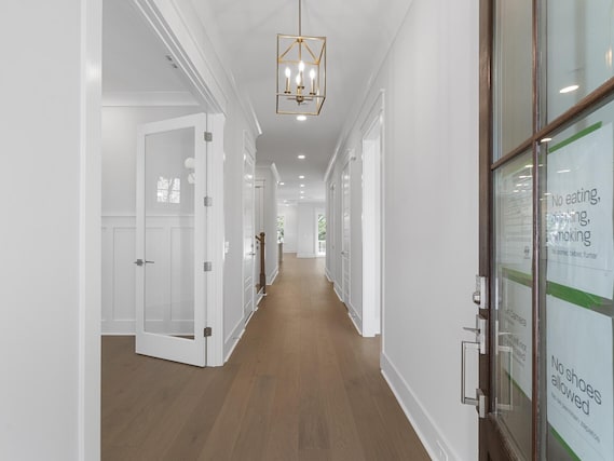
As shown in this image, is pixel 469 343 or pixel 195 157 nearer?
pixel 469 343

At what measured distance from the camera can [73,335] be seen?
1.04 meters

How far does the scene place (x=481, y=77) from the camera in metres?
1.05

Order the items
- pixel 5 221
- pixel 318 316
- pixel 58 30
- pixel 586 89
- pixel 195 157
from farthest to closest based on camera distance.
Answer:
pixel 318 316, pixel 195 157, pixel 58 30, pixel 5 221, pixel 586 89

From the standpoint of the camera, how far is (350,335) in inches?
159

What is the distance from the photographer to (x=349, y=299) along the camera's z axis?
5067mm

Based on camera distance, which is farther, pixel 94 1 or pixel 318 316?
pixel 318 316

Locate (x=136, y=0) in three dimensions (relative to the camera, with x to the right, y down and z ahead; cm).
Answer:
(-75, -101, 149)

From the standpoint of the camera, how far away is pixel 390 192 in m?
2.75

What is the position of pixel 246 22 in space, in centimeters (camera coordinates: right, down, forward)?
(-45, -155, 254)

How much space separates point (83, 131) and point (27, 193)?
0.30 meters

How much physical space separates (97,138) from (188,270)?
222 centimetres

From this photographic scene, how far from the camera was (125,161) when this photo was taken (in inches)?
154

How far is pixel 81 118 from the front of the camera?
41.6 inches

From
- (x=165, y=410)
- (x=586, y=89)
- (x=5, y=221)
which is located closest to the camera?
(x=586, y=89)

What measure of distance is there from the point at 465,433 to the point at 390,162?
6.19ft

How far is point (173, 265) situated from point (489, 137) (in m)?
2.98

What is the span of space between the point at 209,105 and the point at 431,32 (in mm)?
1804

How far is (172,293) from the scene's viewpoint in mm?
3255

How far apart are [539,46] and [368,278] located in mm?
3344

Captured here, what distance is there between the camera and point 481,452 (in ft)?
3.44

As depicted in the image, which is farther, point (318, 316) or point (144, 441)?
point (318, 316)

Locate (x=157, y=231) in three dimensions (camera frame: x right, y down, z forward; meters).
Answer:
(-1.44, 0.01, 3.26)
